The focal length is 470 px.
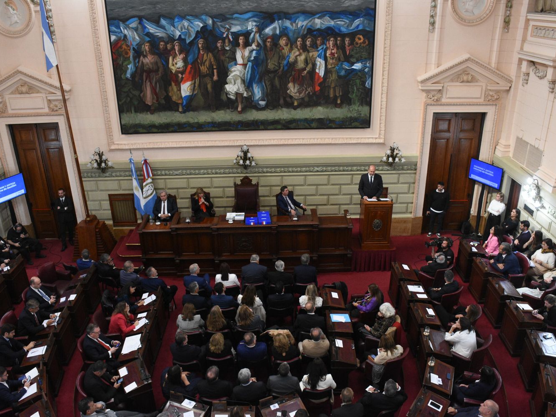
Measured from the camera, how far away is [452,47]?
1130 centimetres

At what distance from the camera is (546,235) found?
9899 mm

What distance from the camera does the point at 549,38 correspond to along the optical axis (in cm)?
985

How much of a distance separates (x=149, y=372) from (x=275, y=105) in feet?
22.5

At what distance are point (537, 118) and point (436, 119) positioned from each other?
2341mm

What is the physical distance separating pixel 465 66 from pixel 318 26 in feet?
11.8

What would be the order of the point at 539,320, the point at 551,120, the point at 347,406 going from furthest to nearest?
the point at 551,120 → the point at 539,320 → the point at 347,406

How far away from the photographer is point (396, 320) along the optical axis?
7525 mm

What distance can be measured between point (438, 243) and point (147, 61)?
7.90 m

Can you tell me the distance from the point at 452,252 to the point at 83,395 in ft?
23.8

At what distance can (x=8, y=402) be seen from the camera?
6.37 metres

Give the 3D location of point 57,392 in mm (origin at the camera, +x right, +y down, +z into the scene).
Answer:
(-3556, 2965, 7566)

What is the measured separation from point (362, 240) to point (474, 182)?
3.89m

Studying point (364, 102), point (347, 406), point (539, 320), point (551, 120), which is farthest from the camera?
point (364, 102)

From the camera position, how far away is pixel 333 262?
1094cm

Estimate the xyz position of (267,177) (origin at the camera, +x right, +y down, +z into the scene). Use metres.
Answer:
(-0.28, -0.81, 12.26)

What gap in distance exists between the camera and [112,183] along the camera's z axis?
40.0 ft

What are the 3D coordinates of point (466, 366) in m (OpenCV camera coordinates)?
(2.86, 2.40, 7.20)

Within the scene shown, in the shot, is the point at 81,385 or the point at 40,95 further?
the point at 40,95

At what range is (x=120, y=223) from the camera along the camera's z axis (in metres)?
12.6

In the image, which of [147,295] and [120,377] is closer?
[120,377]

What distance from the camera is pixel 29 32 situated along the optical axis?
35.8ft

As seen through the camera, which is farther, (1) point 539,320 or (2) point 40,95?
(2) point 40,95
